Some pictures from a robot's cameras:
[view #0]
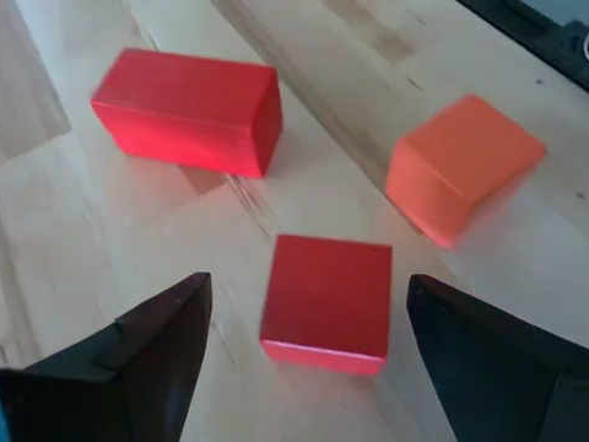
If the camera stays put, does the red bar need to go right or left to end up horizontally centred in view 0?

Right.

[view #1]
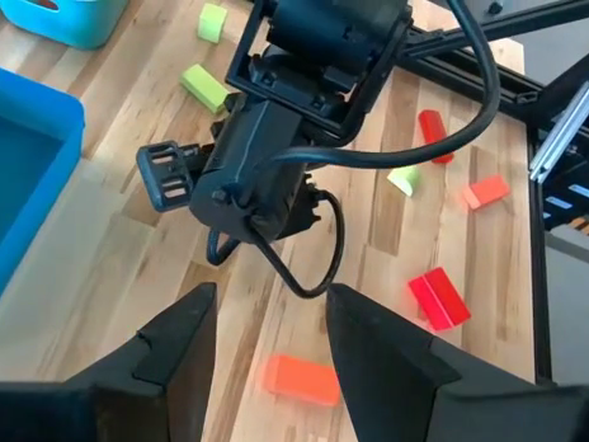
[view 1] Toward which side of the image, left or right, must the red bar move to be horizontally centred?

Left.

